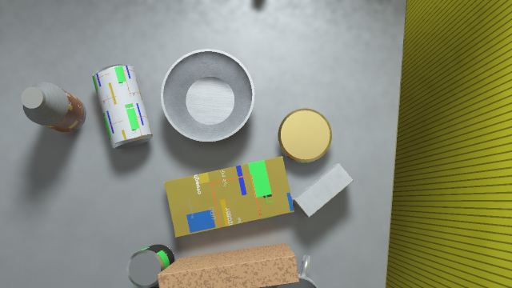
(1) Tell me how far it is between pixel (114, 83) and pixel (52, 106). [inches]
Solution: 4.5 in.
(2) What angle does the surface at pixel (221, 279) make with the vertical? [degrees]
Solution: 90°.
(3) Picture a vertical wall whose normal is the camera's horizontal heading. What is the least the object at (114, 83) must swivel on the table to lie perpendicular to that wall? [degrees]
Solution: 18°.
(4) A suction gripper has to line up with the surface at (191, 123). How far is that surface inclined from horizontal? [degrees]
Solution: 47°.
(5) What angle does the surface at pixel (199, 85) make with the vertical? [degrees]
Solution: 89°.
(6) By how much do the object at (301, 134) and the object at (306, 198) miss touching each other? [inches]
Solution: 0.9 in.
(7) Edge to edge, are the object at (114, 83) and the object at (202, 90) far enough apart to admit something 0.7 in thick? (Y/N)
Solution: Y.
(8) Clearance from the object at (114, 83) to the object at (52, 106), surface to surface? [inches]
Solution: 1.2 in.
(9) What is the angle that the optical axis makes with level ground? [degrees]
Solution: 85°.
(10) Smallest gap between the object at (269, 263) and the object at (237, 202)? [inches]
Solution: 1.3 in.
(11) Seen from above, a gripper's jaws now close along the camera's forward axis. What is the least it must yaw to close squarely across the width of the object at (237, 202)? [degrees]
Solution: 12°.
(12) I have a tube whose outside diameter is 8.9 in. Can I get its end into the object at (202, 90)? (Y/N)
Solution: N.
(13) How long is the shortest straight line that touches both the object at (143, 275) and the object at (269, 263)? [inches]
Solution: 0.3 in.
